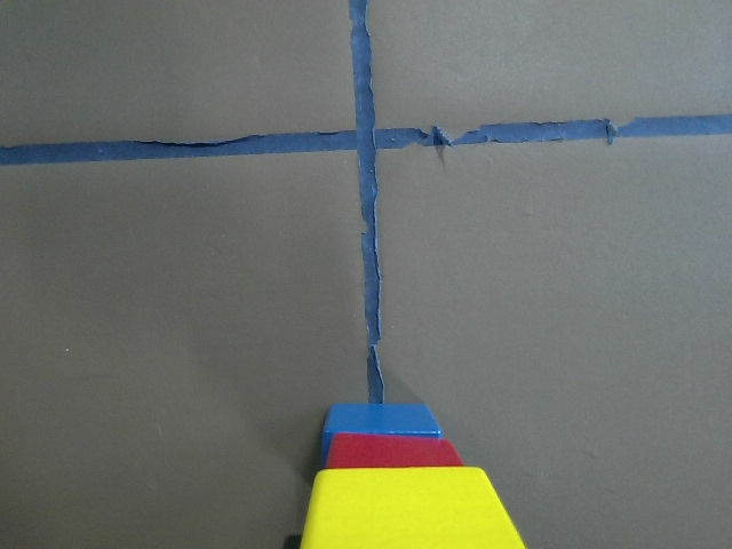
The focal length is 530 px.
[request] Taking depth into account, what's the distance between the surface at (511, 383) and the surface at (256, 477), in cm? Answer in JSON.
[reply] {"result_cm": 13.7}
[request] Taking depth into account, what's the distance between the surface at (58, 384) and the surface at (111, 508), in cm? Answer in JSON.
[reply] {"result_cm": 6.8}
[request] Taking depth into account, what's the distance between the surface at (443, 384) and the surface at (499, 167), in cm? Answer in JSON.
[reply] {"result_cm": 11.5}
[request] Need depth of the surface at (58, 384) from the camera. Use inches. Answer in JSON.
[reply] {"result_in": 10.6}
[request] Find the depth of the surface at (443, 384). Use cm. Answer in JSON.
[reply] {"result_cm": 27.0}
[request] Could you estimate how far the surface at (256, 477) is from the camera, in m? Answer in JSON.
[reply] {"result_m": 0.268}
